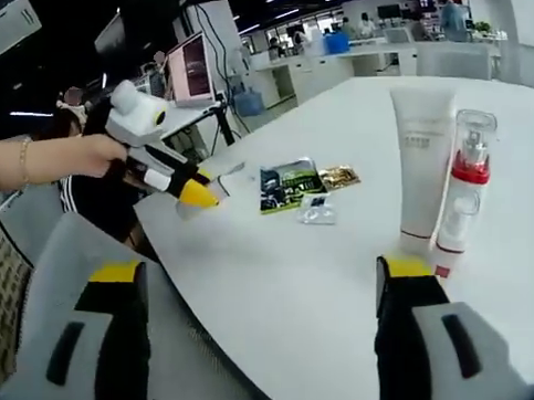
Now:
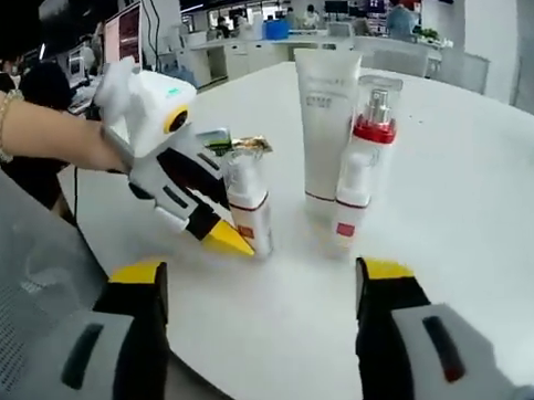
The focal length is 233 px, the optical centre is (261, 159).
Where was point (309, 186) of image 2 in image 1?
[405, 225]
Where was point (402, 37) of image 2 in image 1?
[459, 34]
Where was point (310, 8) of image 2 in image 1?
[364, 16]
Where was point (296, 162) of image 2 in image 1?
[385, 193]
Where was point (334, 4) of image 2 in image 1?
[386, 9]
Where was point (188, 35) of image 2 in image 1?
[251, 57]
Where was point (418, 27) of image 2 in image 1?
[470, 21]
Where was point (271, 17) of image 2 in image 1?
[328, 29]
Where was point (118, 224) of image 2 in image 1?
[205, 263]
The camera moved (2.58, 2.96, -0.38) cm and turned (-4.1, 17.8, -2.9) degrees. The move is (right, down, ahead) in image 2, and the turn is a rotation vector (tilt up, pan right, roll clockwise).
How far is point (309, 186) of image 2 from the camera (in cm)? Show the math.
Same point in image 1: (405, 225)
Lens distortion: too large to triangulate
Depth ≈ 25.3 cm
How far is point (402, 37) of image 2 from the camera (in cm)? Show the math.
Same point in image 1: (459, 34)
Lens distortion: too large to triangulate
Depth ≈ 285.9 cm
